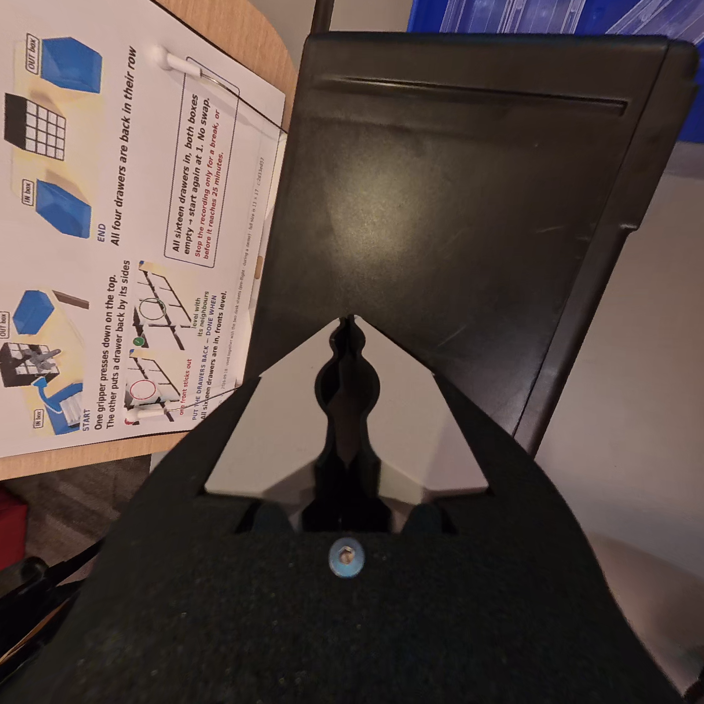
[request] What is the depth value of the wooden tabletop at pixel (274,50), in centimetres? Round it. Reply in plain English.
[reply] The wooden tabletop at pixel (274,50) lies at roughly 22 cm from the camera.
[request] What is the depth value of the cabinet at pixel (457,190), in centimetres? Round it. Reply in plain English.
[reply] The cabinet at pixel (457,190) lies at roughly 13 cm from the camera.
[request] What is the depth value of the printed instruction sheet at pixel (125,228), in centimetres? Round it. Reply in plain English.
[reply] The printed instruction sheet at pixel (125,228) lies at roughly 19 cm from the camera.
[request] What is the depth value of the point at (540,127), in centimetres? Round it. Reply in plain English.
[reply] The point at (540,127) lies at roughly 12 cm from the camera.
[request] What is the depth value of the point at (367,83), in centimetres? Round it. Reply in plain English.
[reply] The point at (367,83) lies at roughly 14 cm from the camera.
